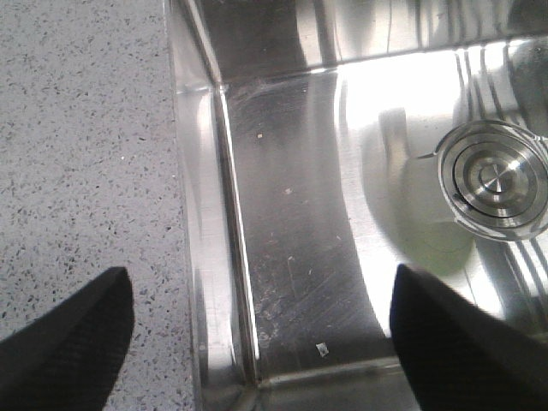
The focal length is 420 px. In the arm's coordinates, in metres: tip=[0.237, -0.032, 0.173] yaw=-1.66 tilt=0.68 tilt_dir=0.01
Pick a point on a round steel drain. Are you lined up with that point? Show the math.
Round steel drain: at (493, 169)
Spot straight below the gripper: (278, 310)
Gap right in the picture: about 0.230 m
Gap up in the picture: about 0.148 m
Picture right, in the arm's axes = (cos(yaw), sin(yaw)) = (cos(-1.66), sin(-1.66)) = (-0.089, -0.996)
Picture up, in the arm's axes = (-sin(yaw), cos(yaw)) = (0.996, -0.089)
Move = gap right * picture right + gap up * picture up = 0.230 * (-0.089, -0.996) + 0.148 * (0.996, -0.089) = (0.127, -0.242) m
Goal = tip + move = (0.237, -0.032) + (0.127, -0.242) = (0.364, -0.274) m
Length of the move = sqrt(0.127^2 + (-0.242)^2) = 0.273 m
Lined up (within 0.02 m)? 0.273 >= 0.02, so no
